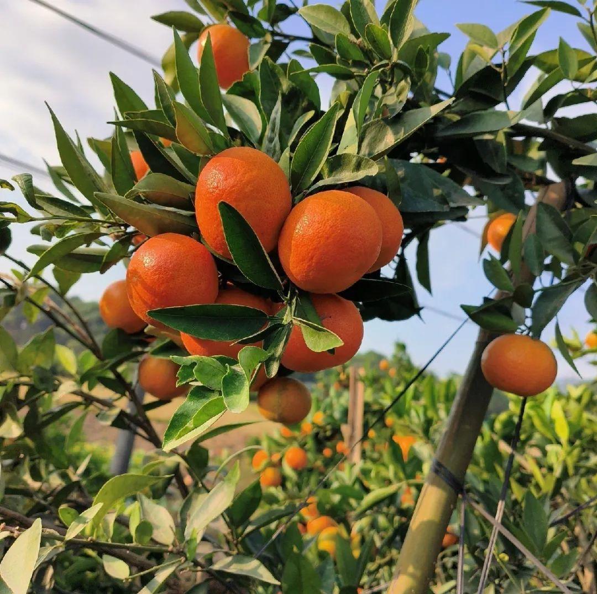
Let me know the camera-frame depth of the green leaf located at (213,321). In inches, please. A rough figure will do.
19

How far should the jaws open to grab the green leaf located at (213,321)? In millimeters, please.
21

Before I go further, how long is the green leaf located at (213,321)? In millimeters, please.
72

